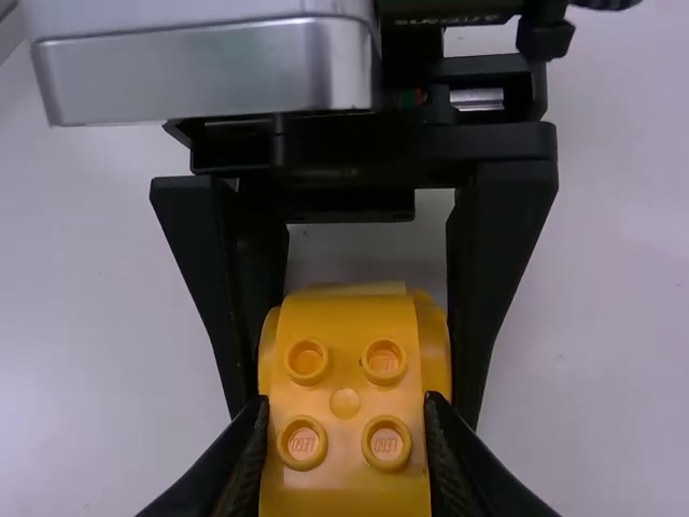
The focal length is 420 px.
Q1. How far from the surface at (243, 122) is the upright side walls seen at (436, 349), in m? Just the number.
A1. 0.073

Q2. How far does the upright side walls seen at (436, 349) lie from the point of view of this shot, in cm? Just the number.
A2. 10.4

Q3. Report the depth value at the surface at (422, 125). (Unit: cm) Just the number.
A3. 9.4

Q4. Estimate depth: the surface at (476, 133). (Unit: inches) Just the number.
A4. 3.6

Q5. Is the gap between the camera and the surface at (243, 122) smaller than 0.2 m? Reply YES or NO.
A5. YES

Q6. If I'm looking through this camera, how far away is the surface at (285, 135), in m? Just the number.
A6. 0.099

